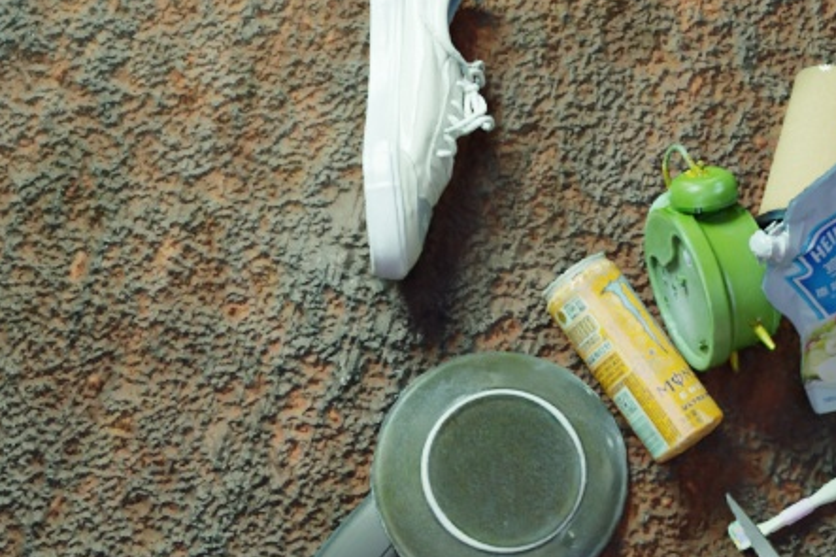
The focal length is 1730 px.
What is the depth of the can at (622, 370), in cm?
120.9
